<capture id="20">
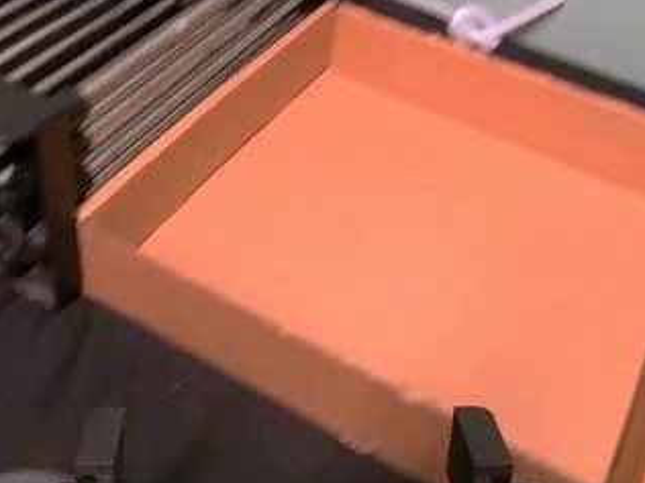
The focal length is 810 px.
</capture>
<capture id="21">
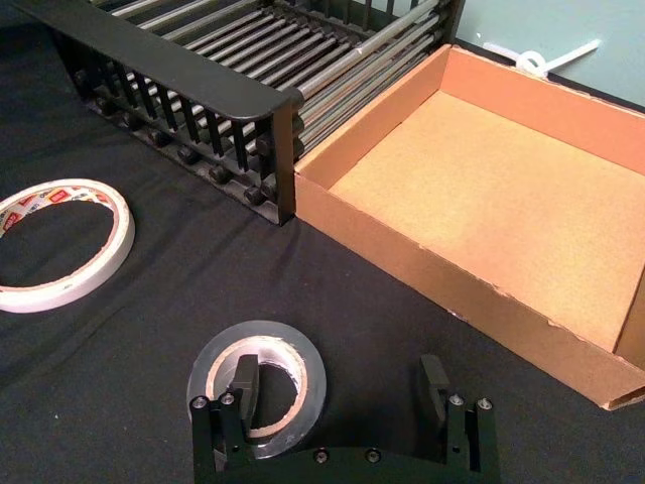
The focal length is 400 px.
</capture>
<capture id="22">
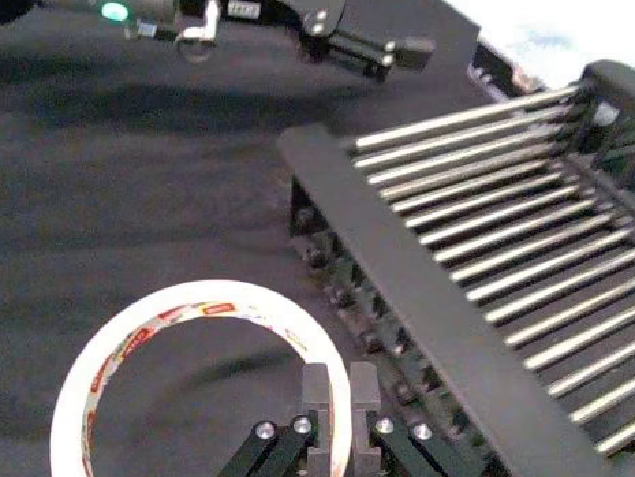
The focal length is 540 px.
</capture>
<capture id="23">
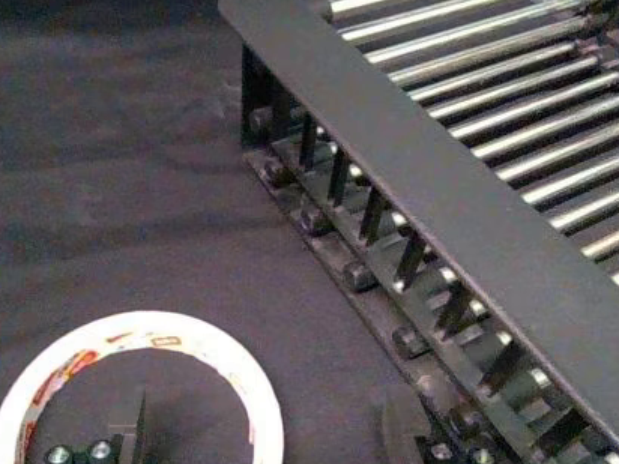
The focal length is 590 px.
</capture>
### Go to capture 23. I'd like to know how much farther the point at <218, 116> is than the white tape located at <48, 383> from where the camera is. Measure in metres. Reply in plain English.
Around 0.111 m deeper.

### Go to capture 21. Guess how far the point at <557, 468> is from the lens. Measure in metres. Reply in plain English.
The camera is 0.172 m from the point at <557, 468>.

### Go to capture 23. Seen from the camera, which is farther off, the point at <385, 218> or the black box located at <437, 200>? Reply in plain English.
My answer is the point at <385, 218>.

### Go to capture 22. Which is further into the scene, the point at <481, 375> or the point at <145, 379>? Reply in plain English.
The point at <145, 379> is the more distant one.

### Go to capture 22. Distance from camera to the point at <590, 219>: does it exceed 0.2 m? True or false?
true

